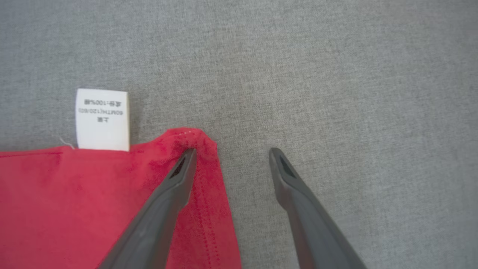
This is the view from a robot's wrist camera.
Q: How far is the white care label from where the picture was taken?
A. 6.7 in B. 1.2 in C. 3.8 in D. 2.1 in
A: C
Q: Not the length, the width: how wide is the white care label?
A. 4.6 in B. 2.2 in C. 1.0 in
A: C
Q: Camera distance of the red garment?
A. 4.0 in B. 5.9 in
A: A
